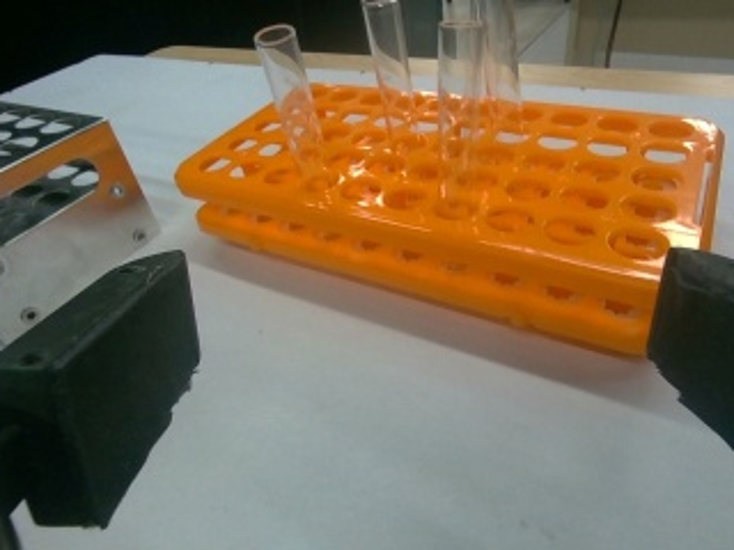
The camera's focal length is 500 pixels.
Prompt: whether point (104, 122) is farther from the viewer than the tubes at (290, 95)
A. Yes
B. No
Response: A

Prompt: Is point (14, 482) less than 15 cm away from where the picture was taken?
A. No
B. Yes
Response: B

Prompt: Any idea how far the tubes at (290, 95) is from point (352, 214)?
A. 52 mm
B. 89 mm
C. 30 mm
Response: A

